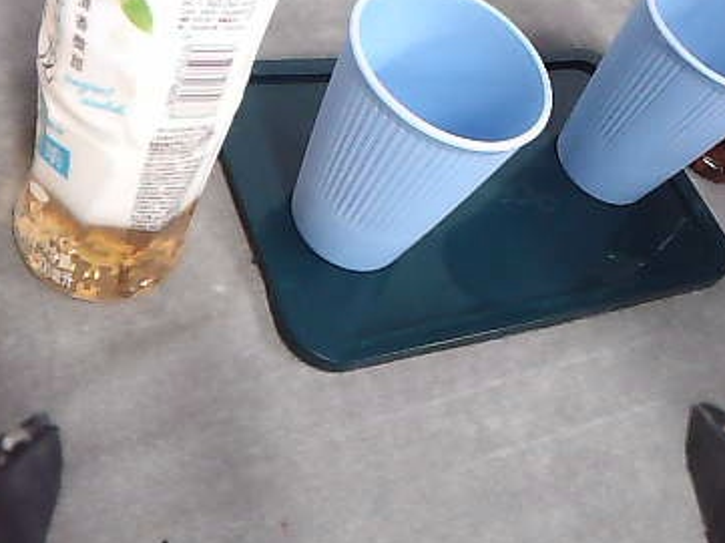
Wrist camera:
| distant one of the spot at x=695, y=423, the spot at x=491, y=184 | The spot at x=491, y=184. |
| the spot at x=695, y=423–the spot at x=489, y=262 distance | 12.7 inches. |
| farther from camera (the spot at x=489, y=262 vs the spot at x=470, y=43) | The spot at x=489, y=262. |
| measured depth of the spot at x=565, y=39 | 22.0 inches. |
